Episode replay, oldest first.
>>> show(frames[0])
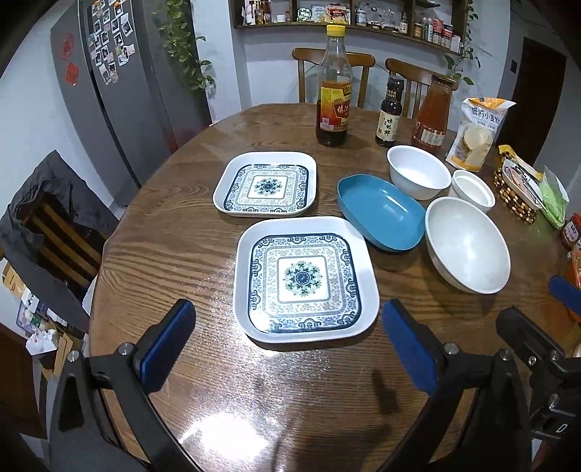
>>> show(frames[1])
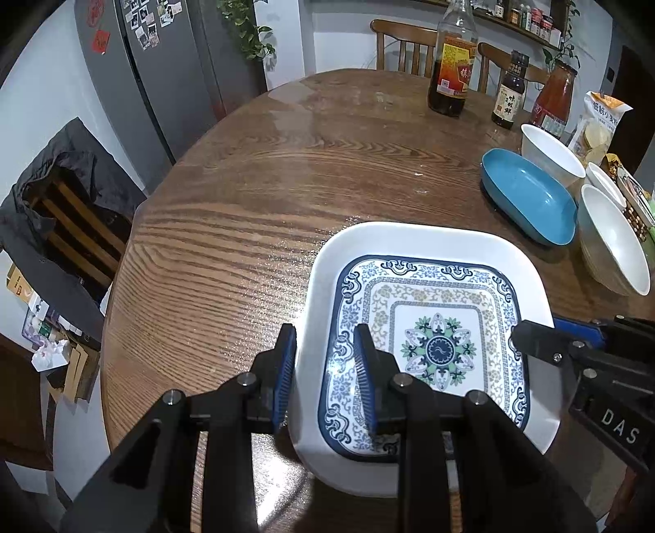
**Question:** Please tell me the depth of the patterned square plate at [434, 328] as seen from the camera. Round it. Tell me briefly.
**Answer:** Somewhere near 13 centimetres.

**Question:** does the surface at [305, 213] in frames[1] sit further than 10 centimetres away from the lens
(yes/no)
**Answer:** Yes.

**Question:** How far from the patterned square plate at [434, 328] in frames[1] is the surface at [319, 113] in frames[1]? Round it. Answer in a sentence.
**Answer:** It comes to 33 centimetres.

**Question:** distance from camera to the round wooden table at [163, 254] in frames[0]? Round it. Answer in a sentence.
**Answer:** Its depth is about 27 centimetres.

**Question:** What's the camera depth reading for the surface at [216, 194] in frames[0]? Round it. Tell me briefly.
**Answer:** Looks like 31 centimetres.

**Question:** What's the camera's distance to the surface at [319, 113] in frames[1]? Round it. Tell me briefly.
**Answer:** About 32 centimetres.

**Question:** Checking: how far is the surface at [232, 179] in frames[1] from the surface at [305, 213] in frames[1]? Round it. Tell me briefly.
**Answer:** Close to 10 centimetres.

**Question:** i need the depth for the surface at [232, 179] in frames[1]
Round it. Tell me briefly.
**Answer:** Roughly 24 centimetres.

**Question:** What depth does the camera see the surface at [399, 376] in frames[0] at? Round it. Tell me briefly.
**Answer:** Roughly 17 centimetres.

